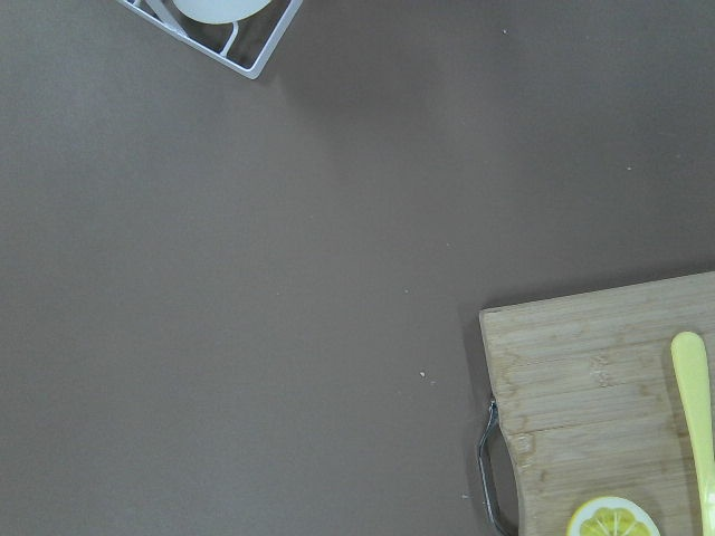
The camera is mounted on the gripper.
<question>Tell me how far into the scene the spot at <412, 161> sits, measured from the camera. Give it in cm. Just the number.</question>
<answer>37.9</answer>
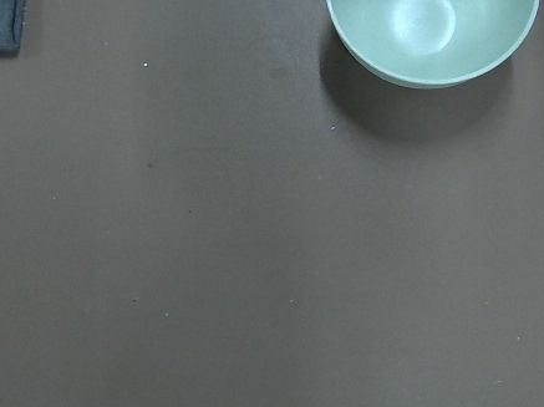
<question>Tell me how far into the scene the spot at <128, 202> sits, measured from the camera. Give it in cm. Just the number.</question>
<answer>41.2</answer>
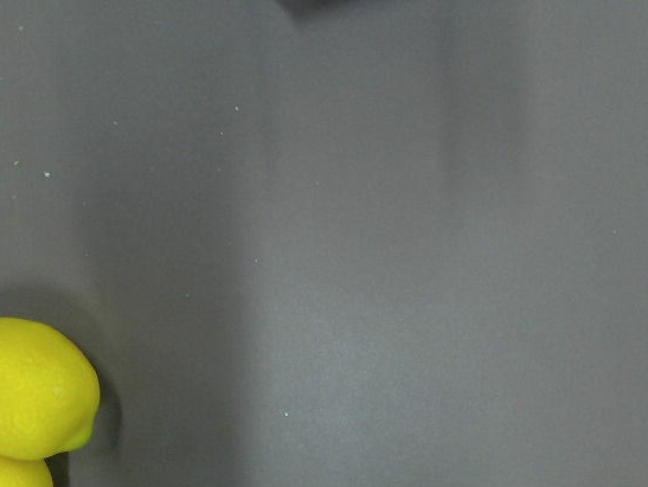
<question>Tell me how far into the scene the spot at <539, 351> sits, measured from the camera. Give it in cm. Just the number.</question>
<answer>31.4</answer>
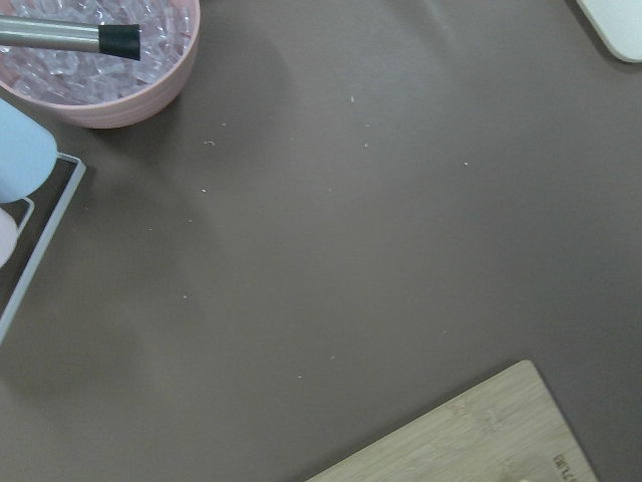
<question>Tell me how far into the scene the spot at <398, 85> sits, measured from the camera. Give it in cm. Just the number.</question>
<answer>54.3</answer>
